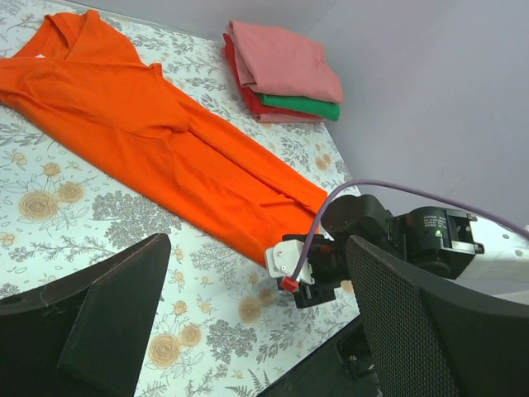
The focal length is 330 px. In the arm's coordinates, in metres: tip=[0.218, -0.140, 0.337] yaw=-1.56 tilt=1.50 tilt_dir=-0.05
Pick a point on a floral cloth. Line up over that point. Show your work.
Floral cloth: pixel (228, 335)
Spot straight below the gripper: (86, 345)
Error right in the image ≈ 0.184 m
Error up in the image ≈ 0.035 m
Image right, in the arm's axes = (cos(yaw), sin(yaw)) = (cos(-1.56), sin(-1.56)) = (0.011, -1.000)
Image up, in the arm's axes = (-sin(yaw), cos(yaw)) = (1.000, 0.011)
Move = error right · image right + error up · image up = 0.184 · (0.011, -1.000) + 0.035 · (1.000, 0.011) = (0.037, -0.184) m
Goal = tip + move = (0.218, -0.140) + (0.037, -0.184) = (0.255, -0.324) m
Length of the move = √(0.037² + (-0.184)²) = 0.188 m
Lined up already (within 0.02 m)? 0.188 ≥ 0.02, so no
